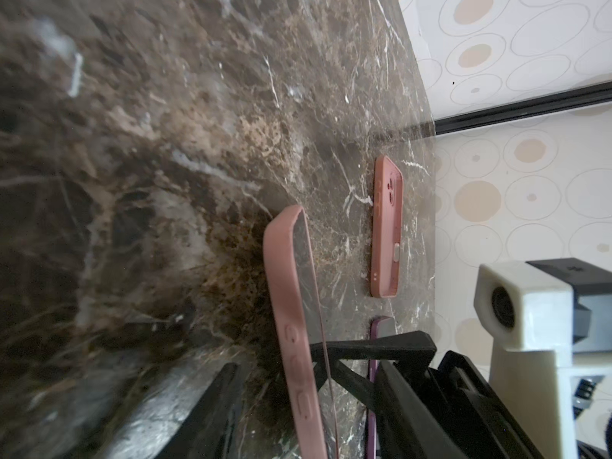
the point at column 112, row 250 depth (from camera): 3 inches
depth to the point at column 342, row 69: 9 inches
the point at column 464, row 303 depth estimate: 26 inches
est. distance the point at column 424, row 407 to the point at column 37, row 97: 5 inches
